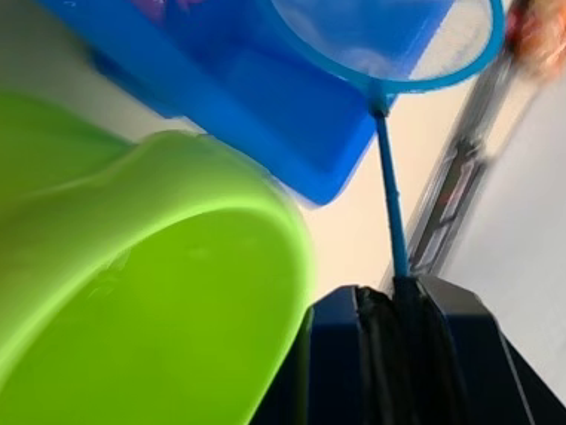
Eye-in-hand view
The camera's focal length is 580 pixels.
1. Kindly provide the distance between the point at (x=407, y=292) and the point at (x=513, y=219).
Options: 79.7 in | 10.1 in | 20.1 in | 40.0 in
20.1 in
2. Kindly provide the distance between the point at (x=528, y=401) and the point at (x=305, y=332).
1.1 in
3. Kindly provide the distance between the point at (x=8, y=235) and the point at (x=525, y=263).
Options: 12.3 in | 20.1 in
20.1 in
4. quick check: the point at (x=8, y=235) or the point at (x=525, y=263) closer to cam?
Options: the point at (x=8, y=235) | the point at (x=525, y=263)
the point at (x=8, y=235)
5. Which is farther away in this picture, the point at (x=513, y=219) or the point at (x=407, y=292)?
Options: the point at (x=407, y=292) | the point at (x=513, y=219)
the point at (x=513, y=219)
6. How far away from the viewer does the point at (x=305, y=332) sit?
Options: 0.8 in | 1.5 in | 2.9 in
2.9 in
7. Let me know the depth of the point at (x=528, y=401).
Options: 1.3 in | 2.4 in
2.4 in
